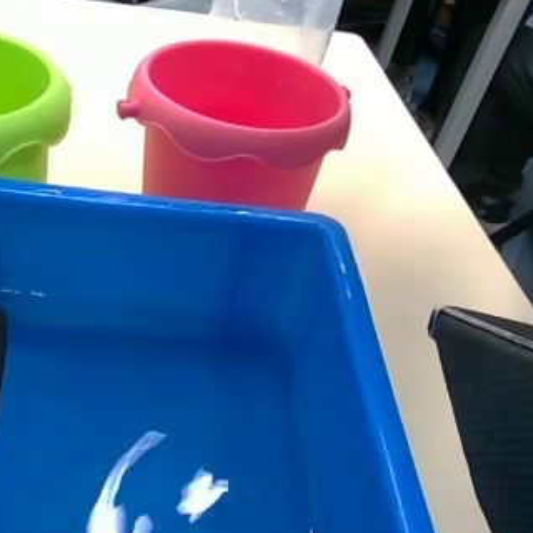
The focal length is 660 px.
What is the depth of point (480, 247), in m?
0.392
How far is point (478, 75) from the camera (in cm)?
123.6
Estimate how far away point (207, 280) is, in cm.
25.6
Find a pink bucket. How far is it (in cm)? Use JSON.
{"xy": [237, 135], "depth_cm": 26.2}
